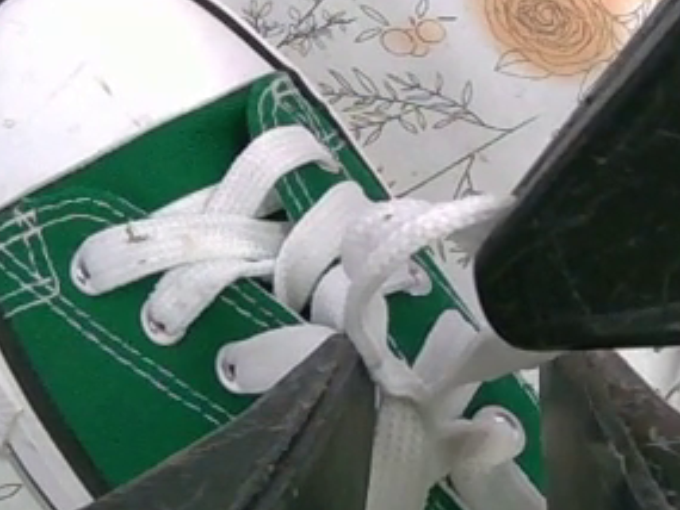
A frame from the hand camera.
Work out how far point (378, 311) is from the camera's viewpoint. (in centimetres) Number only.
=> 14.8
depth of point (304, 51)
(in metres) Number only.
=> 0.276
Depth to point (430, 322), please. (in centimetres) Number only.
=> 18.1
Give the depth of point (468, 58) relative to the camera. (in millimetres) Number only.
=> 284
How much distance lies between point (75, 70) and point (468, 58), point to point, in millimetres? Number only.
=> 115
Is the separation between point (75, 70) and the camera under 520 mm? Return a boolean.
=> true
